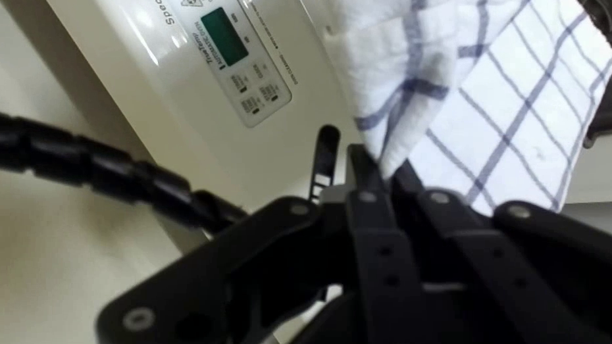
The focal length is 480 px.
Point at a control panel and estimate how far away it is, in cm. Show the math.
Pixel: (231, 34)
Edges: (197, 49), (249, 19)
Span in pixels = sqrt((249 - 197)**2 + (49 - 19)**2) = 60 px
True span ~ 5.1 cm
Depth = focal length * true span / span in pixels = 480 * 5.1 / 60 = 40.8 cm
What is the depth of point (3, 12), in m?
0.453
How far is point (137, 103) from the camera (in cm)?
38.2
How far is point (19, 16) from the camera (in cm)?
46.1
